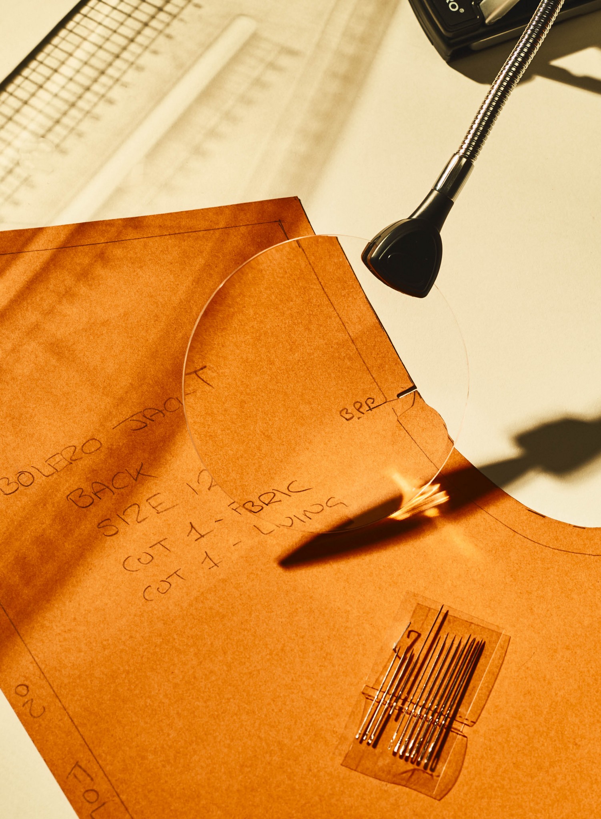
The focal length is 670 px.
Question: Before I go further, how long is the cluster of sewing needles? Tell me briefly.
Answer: Roughly 4.8cm.

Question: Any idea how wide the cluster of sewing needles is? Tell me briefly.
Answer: Something like 2.5cm.

